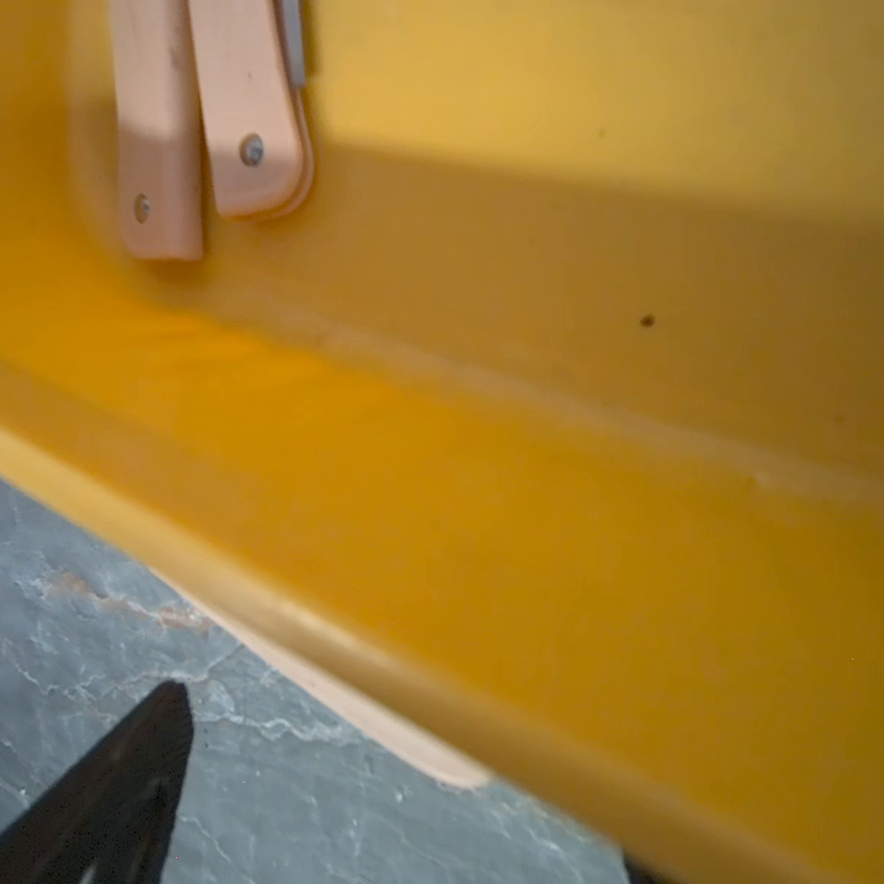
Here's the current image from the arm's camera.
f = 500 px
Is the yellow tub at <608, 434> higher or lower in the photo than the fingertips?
higher
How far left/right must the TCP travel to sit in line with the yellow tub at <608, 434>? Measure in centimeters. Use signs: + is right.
3.8
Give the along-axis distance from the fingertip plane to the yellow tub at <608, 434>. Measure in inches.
0.6
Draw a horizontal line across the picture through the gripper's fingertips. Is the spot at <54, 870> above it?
no
